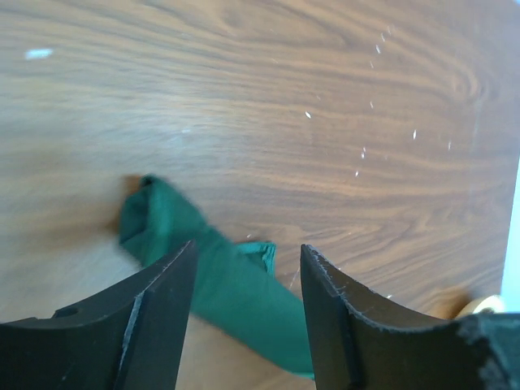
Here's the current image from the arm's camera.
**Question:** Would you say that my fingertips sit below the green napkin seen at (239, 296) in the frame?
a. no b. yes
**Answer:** a.

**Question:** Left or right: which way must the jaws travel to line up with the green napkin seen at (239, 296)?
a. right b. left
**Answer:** b.

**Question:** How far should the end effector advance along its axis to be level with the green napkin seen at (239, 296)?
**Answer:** 1.7 centimetres

